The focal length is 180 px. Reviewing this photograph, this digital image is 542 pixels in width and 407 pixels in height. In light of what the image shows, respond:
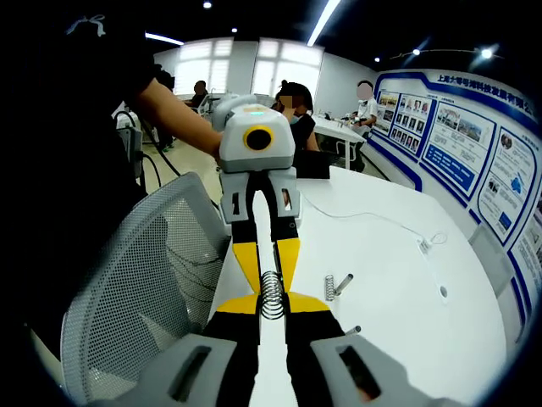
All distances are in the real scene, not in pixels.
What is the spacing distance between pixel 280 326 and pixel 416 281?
1.217 ft

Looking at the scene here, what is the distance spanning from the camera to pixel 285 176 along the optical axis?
0.179 m

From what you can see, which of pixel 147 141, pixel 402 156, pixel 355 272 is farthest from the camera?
pixel 147 141

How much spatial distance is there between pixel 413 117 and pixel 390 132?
0.782 m

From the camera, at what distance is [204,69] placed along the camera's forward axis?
10.988 ft

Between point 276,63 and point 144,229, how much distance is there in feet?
15.754

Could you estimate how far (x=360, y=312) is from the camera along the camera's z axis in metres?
0.268

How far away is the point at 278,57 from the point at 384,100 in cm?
274.9

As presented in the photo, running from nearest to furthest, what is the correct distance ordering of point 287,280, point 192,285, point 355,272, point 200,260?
point 287,280
point 192,285
point 200,260
point 355,272

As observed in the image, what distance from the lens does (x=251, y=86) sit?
370.9 cm

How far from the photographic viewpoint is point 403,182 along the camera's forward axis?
2.551 m

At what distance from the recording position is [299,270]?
336 millimetres

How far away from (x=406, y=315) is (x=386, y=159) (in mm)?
3750

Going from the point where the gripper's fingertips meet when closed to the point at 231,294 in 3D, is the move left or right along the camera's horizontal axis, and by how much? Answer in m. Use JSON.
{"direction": "left", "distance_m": 0.076}

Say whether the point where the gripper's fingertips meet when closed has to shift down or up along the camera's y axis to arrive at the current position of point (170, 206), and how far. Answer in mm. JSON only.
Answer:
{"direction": "up", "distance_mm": 68}

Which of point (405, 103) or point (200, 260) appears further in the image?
point (405, 103)

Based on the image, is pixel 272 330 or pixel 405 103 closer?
pixel 272 330

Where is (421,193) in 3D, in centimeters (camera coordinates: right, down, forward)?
(94.0, -10.5, 85.1)

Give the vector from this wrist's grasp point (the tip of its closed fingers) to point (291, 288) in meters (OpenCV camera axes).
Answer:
(0.028, 0.081, 0.176)

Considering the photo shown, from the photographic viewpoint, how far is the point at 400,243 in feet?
1.447

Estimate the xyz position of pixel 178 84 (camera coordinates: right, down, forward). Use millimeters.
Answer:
(-2654, -3490, 3508)

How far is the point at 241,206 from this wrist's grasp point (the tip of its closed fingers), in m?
0.089

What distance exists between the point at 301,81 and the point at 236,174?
4.679 meters

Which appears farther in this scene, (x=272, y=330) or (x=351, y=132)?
(x=351, y=132)

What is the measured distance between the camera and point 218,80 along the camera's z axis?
11.733ft

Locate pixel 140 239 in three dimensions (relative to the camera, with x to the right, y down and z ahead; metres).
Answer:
(-0.188, 0.041, 0.197)

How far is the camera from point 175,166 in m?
2.260
